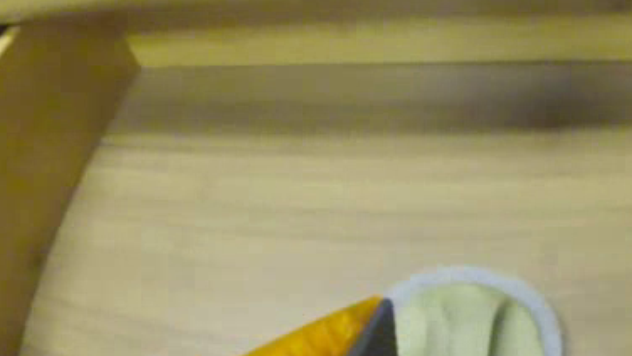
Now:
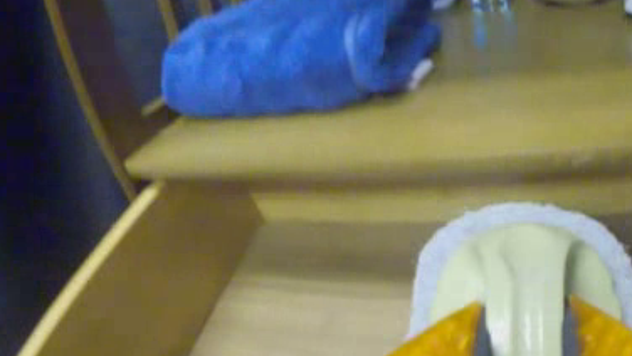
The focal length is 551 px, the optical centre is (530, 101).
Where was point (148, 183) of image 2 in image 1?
[3, 30]
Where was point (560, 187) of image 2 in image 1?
[473, 23]
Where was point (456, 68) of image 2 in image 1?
out of view
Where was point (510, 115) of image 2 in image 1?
out of view
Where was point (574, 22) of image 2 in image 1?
out of view
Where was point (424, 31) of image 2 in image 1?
out of view
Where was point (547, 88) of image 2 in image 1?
out of view
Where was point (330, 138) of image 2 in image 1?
out of view
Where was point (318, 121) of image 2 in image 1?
out of view
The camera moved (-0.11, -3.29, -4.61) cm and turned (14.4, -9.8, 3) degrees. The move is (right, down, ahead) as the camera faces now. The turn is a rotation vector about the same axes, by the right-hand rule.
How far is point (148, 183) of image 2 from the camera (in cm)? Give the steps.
Match in image 1: (3, 30)
Lens distortion: too large to triangulate
Depth ≈ 28.2 cm
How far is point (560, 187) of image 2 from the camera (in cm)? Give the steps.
Match in image 1: (473, 23)
Lens distortion: too large to triangulate
Depth ≈ 36.3 cm
